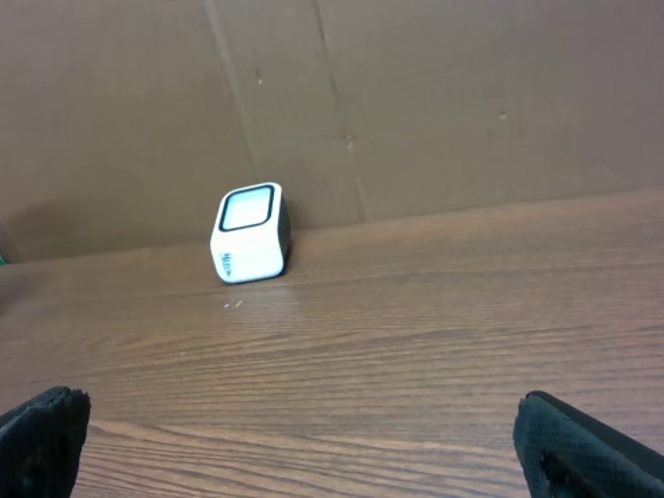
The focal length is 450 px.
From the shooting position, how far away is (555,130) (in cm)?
53.8

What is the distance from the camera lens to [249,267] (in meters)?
0.55

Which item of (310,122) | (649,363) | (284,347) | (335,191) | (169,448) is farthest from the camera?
(335,191)

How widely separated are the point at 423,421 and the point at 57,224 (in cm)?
79.2

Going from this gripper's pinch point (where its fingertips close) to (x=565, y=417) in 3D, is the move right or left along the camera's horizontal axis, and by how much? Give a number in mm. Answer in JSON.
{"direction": "right", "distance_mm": 47}

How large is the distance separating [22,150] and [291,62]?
1.746 ft

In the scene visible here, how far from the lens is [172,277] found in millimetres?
641

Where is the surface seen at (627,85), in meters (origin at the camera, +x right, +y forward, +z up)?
(0.317, 0.500, 0.177)

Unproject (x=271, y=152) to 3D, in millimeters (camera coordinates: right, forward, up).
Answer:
(-87, 641, 138)

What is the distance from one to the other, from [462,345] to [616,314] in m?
0.12

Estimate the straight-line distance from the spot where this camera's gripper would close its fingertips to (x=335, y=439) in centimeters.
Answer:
24.8

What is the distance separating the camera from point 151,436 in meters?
0.36

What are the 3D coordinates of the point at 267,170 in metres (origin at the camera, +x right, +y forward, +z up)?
(-0.096, 0.656, 0.115)

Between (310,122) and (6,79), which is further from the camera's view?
(6,79)

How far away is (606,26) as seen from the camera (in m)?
0.48

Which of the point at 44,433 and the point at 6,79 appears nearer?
the point at 44,433

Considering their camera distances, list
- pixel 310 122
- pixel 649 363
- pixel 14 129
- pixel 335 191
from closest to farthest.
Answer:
pixel 649 363 → pixel 310 122 → pixel 335 191 → pixel 14 129

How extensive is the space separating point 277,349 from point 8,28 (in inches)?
25.91

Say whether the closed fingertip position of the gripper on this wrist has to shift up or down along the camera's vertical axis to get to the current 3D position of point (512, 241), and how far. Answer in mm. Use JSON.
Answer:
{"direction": "up", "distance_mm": 43}

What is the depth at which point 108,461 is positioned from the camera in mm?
346

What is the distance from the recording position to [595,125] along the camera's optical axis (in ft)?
1.73

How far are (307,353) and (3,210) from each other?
78.0cm

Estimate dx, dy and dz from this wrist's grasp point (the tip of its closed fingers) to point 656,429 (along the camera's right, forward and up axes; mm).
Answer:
(199, 183, -73)

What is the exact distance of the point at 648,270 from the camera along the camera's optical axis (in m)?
0.41

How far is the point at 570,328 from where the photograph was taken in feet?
1.21

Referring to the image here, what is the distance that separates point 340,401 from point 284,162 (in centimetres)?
38.8

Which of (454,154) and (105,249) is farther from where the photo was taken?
(105,249)
